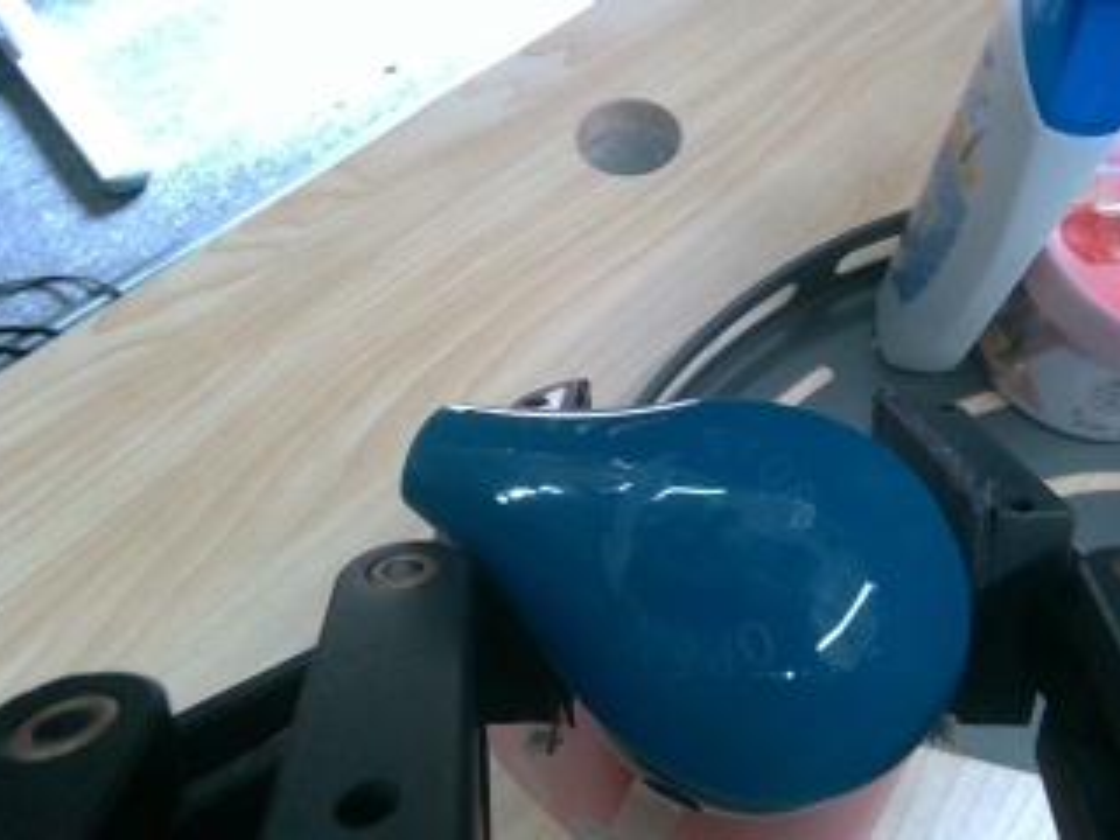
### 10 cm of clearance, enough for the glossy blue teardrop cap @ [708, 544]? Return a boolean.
true

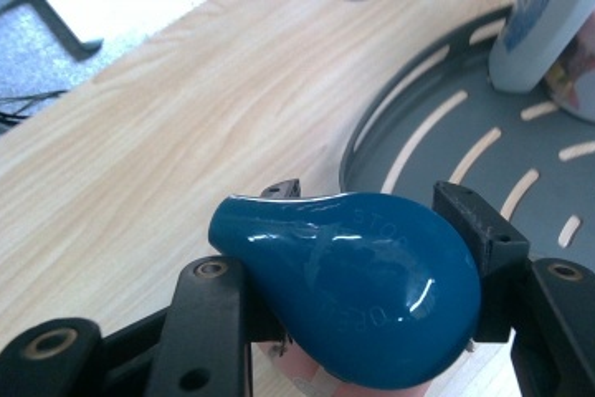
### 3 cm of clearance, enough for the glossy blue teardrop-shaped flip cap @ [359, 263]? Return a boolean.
false

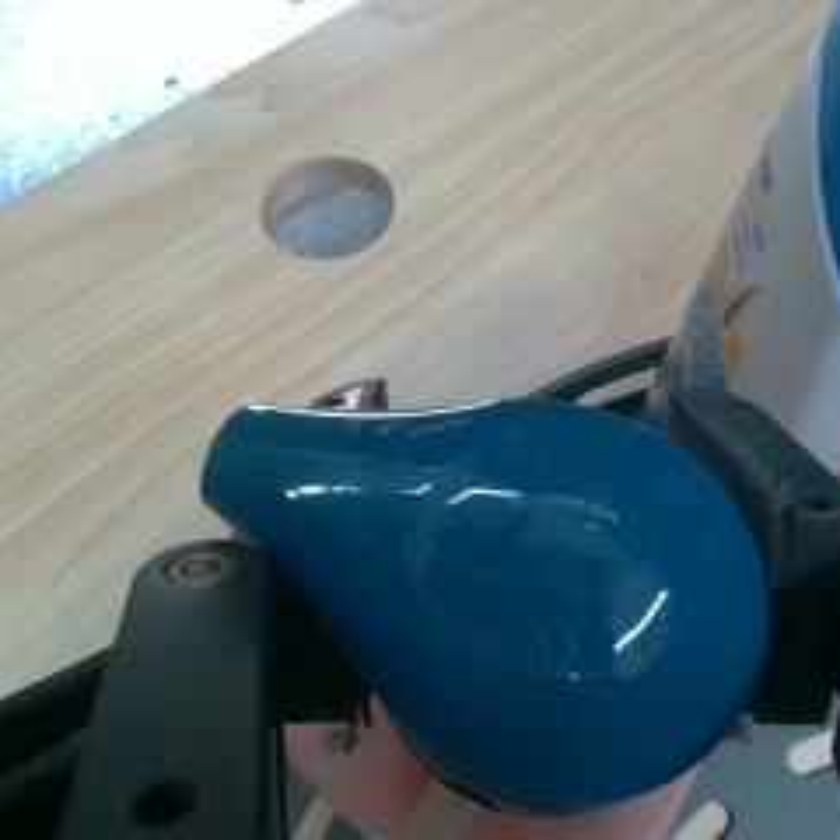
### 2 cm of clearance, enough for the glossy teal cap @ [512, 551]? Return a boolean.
false

